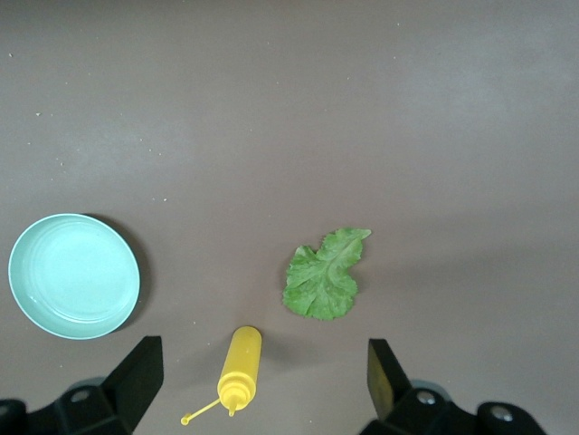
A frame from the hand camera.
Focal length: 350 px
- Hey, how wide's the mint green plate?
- 196mm
